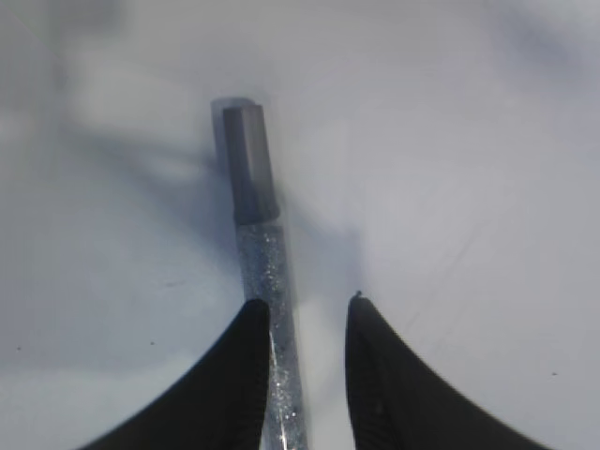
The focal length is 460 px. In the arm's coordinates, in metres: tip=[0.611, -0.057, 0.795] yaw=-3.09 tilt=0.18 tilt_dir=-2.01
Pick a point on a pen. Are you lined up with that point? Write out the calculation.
Pen: at (255, 254)
Spot straight below the gripper: (300, 291)
Offset right in the picture: about -0.013 m
Offset up in the picture: about 0.015 m
Picture right, in the arm's axes = (cos(yaw), sin(yaw)) = (cos(-3.09), sin(-3.09)) = (-0.999, -0.052)
Picture up, in the arm's axes = (-sin(yaw), cos(yaw)) = (0.052, -0.999)
Move = offset right * picture right + offset up * picture up = -0.013 * (-0.999, -0.052) + 0.015 * (0.052, -0.999) = (0.014, -0.014) m
New position = tip + move = (0.611, -0.057) + (0.014, -0.014) = (0.625, -0.071) m
Length of the move = sqrt(0.014^2 + (-0.014)^2) = 0.01980 m
Lined up (within 0.02 m)? 0.01980 < 0.02, so yes
